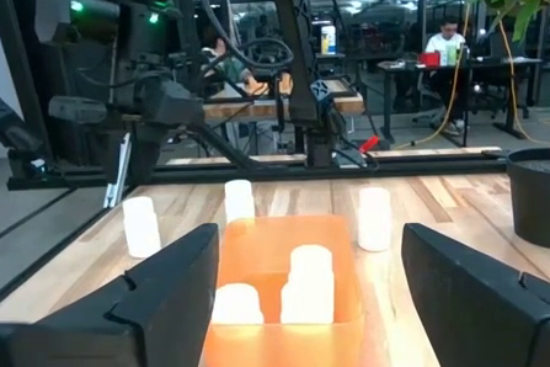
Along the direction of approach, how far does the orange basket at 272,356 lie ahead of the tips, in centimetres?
12.7
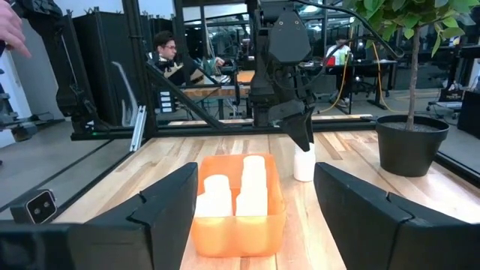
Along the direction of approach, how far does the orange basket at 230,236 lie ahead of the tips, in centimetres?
12.7
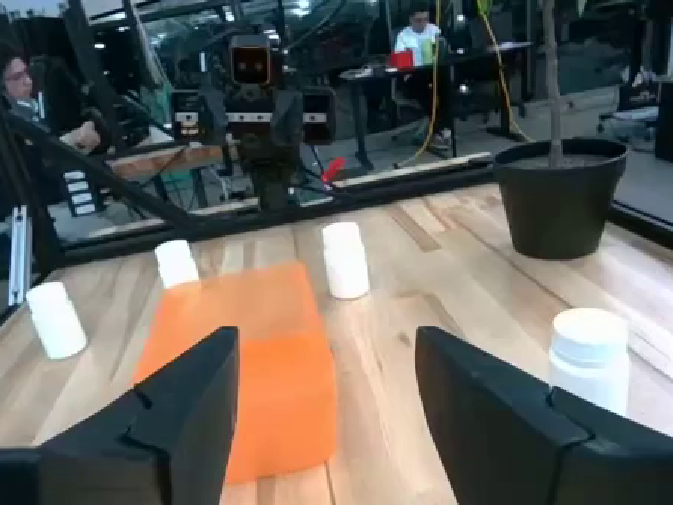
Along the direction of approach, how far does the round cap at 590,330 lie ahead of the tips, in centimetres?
14.0
